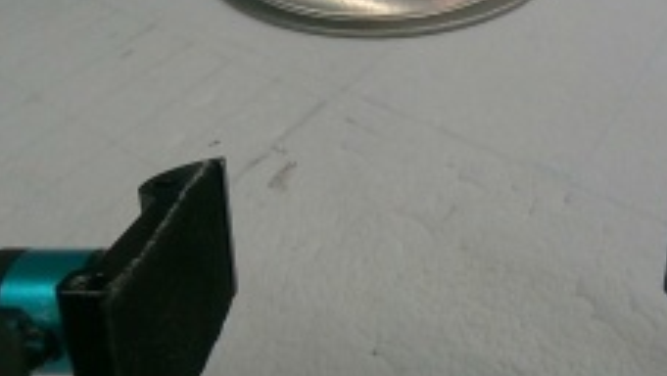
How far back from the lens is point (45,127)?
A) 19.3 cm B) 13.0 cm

A

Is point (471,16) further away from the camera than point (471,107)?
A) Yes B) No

A

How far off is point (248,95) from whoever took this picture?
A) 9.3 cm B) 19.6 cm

B

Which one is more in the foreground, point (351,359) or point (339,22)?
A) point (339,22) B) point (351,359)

B

